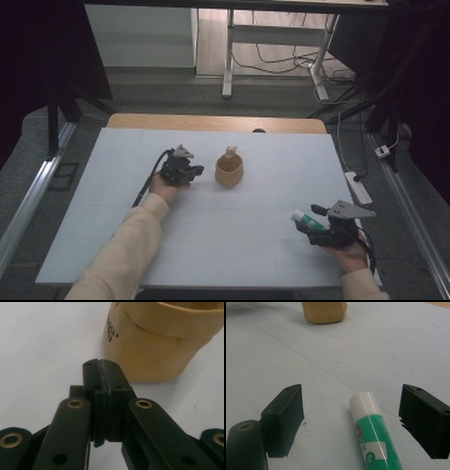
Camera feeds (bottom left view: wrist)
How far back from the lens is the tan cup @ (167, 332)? 11.2 cm
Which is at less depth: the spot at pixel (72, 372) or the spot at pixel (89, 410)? The spot at pixel (89, 410)
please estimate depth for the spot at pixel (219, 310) 10.7 cm
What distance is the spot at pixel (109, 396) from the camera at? 8.8 cm
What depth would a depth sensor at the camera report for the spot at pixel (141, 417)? 7.5 cm
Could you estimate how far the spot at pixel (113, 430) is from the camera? 9.1 cm
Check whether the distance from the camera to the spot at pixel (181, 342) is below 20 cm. Yes
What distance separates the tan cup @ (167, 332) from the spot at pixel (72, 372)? 8.2 cm
